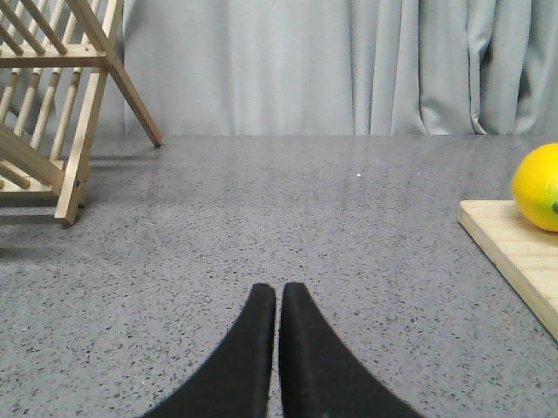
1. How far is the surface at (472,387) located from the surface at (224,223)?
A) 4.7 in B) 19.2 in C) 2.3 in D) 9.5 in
D)
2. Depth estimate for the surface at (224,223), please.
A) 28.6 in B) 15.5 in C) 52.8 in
B)
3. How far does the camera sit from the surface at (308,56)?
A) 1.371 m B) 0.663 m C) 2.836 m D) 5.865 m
B)
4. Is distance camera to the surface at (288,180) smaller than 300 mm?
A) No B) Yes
A)
